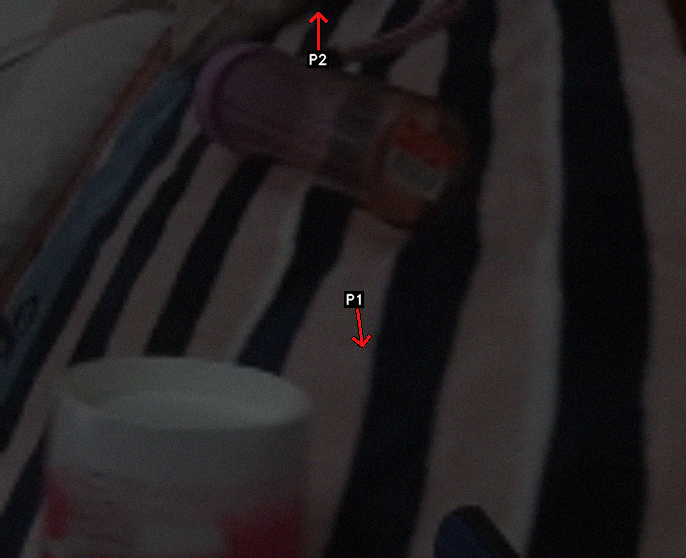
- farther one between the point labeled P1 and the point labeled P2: point labeled P2
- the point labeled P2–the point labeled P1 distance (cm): 34.2
